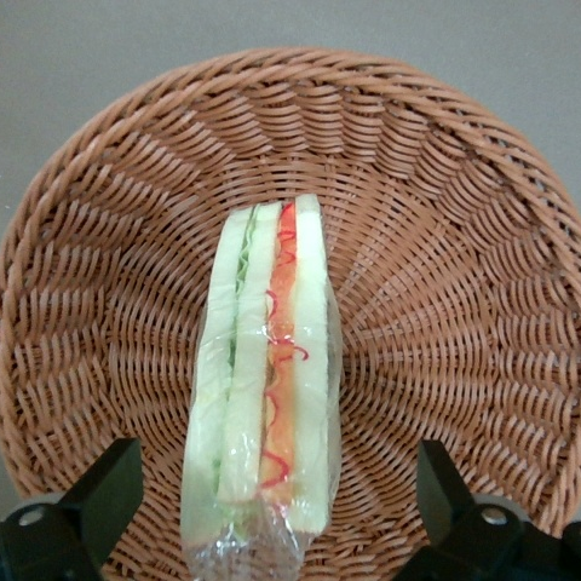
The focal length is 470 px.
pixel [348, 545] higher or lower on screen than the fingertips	lower
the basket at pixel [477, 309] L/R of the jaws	right
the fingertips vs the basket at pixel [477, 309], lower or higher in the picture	lower
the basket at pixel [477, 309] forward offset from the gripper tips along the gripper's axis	0.094 meters
